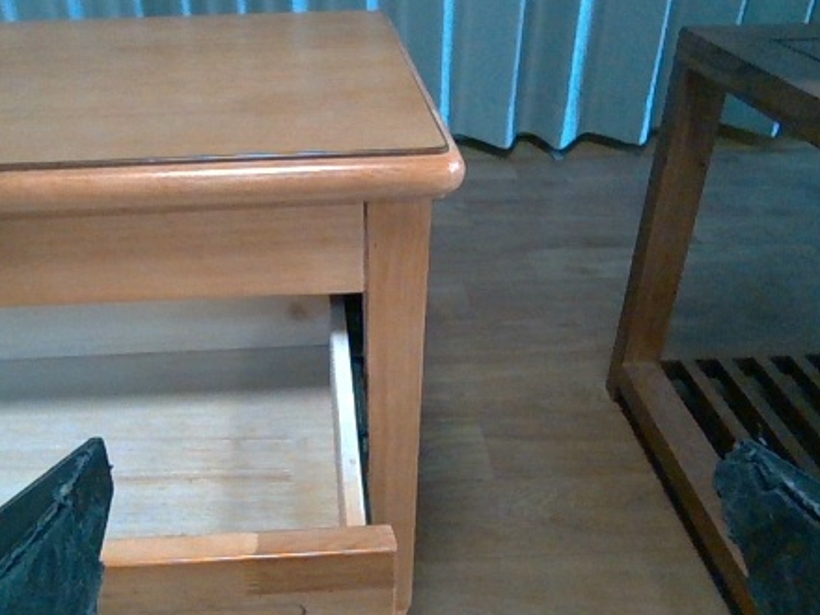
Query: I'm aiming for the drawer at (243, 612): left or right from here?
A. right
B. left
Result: B
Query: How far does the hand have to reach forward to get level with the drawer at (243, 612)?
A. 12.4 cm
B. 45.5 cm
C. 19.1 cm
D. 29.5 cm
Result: A
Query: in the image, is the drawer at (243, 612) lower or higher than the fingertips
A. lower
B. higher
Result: A
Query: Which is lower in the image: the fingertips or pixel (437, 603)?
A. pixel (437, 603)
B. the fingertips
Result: A
